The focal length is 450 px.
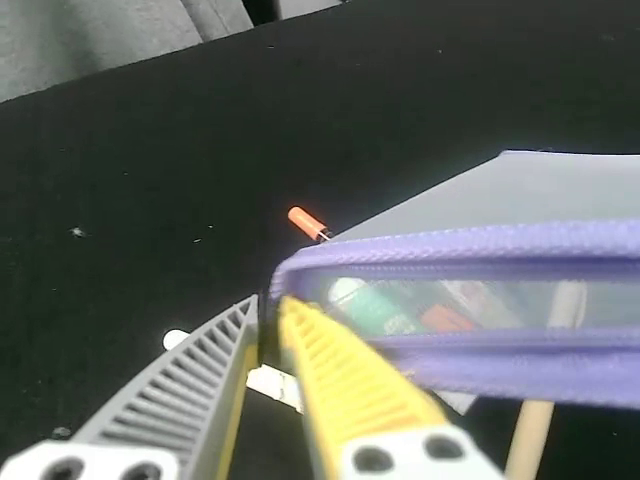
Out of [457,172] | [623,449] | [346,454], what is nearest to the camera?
[346,454]

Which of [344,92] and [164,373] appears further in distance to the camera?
[344,92]

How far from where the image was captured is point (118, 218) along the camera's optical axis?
30.9cm

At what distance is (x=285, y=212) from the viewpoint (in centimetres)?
28.9

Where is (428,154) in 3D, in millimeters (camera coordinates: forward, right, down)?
(301, 79, -53)

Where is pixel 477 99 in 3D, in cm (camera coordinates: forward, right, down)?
(32.7, 12.1, -9.6)

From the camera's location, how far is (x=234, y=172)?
12.59 inches

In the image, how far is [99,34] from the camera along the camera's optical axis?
1.455 ft

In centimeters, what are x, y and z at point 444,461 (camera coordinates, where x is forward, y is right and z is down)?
(7.4, 2.2, 3.7)

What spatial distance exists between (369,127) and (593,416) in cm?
21.8

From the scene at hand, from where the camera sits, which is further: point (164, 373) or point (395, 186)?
point (395, 186)

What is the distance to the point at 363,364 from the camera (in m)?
0.10

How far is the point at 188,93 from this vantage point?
1.282 feet

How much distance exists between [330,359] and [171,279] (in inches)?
7.47

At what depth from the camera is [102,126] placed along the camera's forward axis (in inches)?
14.91

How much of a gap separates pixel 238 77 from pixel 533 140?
0.24 metres

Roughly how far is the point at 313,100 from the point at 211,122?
3.24 inches

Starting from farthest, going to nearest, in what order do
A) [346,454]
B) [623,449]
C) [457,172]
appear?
[457,172], [623,449], [346,454]

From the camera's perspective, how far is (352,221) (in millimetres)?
276

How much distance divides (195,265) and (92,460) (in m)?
0.21

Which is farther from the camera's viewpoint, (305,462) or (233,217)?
(233,217)

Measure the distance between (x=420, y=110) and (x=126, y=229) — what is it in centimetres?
22.0

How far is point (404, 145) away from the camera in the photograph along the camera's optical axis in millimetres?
310
